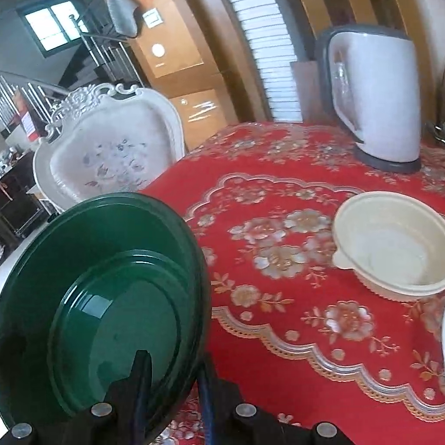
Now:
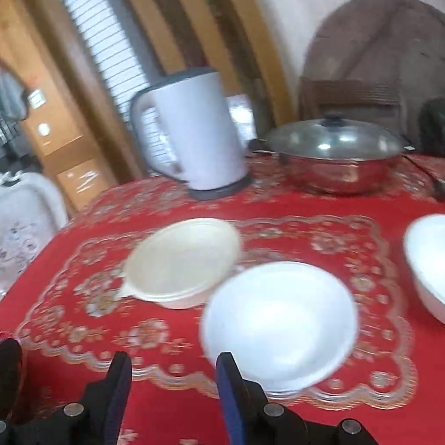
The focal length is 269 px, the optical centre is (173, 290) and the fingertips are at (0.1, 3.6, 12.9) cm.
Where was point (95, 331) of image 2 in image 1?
[271, 297]
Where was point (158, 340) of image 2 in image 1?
[363, 333]
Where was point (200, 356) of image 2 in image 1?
[411, 365]
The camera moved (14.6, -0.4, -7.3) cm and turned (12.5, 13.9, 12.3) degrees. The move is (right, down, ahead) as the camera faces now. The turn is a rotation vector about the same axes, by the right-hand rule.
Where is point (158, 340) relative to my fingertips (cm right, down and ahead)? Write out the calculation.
Same point in image 1: (363, 333)
Lens distortion: too large to triangulate
Depth by eye ≈ 29.7 cm
Right of the camera ≈ -1.7 cm
Down from the camera ≈ 5.7 cm
From the fingertips = (right, down, depth) - fingertips = (-1.7, 5.7, 29.7) - (0.1, 3.6, 12.9) = (-1.8, 2.1, 16.8) cm
Between the fingers? no
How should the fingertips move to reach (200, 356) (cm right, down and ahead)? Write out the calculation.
Same point in image 1: (411, 365)
Lens distortion: too large to triangulate
Depth by eye ≈ 26.3 cm
Right of the camera ≈ 2.7 cm
Down from the camera ≈ 6.6 cm
From the fingertips = (right, down, depth) - fingertips = (2.7, 6.6, 26.3) - (0.1, 3.6, 12.9) = (2.6, 3.0, 13.4) cm
Between the fingers? no
